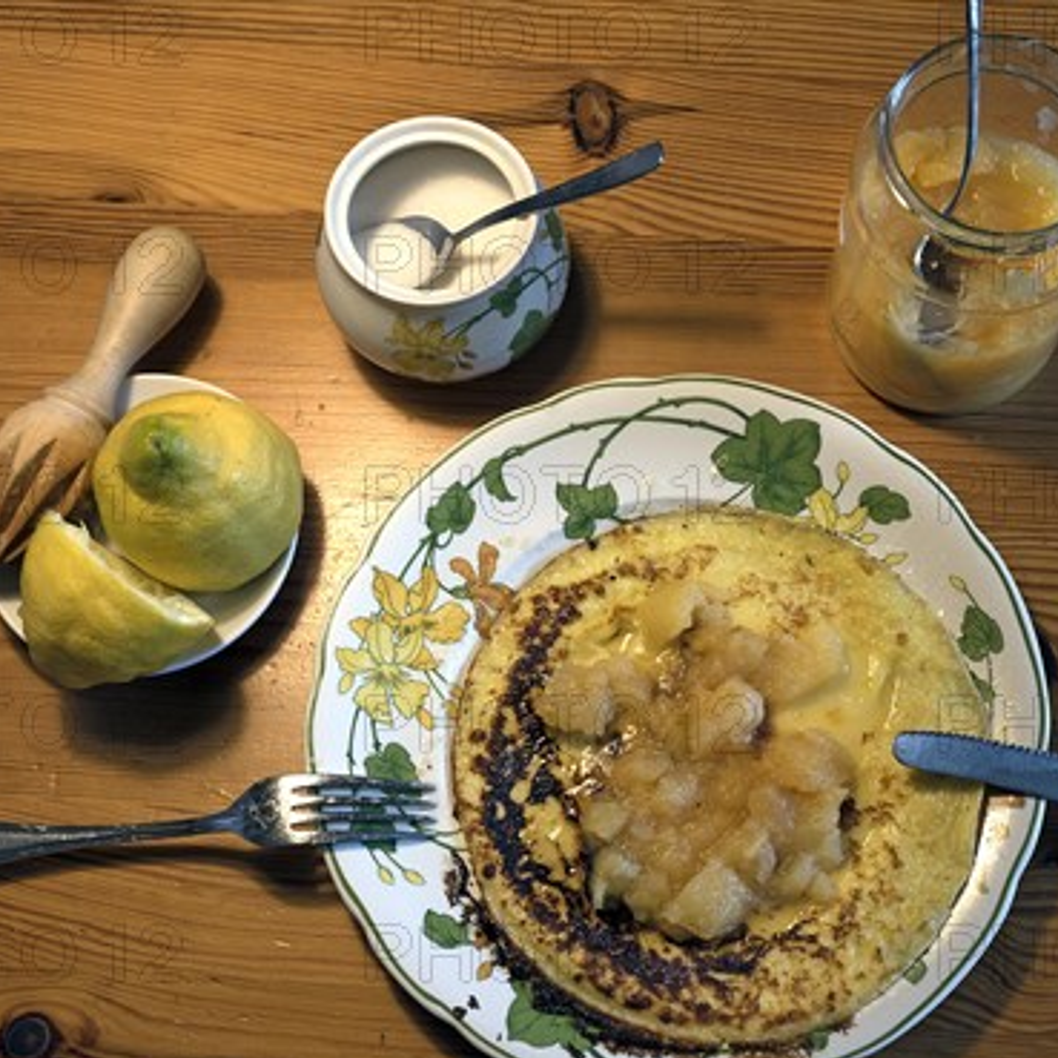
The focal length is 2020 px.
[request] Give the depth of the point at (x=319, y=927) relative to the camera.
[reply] About 0.687 metres from the camera.
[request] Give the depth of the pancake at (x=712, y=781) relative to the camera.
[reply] About 0.672 metres from the camera.
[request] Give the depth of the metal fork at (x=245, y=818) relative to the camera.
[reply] About 0.671 metres from the camera.
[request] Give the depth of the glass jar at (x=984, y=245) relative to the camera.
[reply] About 0.651 metres from the camera.
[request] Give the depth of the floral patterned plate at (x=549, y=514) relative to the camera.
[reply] About 0.701 metres from the camera.
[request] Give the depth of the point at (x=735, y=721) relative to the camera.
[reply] About 0.668 metres from the camera.
